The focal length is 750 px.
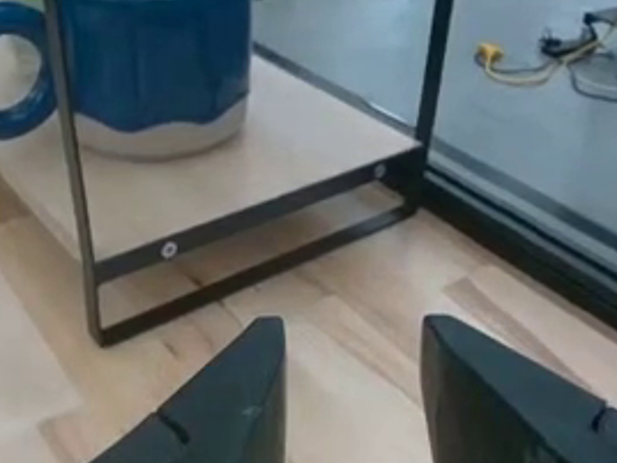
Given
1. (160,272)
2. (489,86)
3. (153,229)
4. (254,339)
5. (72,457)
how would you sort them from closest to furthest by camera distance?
(254,339) < (72,457) < (153,229) < (160,272) < (489,86)

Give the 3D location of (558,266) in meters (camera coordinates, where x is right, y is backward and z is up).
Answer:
(0.127, -0.386, -0.017)

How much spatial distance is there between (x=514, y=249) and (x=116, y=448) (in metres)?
0.36

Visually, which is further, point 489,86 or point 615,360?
point 489,86

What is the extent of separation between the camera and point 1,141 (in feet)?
1.31

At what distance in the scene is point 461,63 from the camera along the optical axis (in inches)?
121.40

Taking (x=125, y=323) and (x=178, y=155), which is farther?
(x=178, y=155)

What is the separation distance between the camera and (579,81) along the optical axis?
9.772 feet

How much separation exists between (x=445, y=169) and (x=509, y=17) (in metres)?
3.25

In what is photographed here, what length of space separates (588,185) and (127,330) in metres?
2.19

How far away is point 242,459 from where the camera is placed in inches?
2.60

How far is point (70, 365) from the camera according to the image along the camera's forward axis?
1.052 feet

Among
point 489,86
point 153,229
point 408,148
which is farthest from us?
point 489,86

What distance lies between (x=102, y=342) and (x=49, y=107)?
12.3 cm

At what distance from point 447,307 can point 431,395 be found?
0.28 meters

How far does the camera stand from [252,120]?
17.05 inches

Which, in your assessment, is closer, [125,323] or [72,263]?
[125,323]

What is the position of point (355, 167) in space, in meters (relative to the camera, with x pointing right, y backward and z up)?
(0.025, -0.395, 0.034)

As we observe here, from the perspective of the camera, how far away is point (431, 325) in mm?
104

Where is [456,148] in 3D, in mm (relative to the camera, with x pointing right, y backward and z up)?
(486, -2469, 274)

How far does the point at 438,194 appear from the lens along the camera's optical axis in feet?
1.43

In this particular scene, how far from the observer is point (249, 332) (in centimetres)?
9.9

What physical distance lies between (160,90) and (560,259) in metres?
0.22
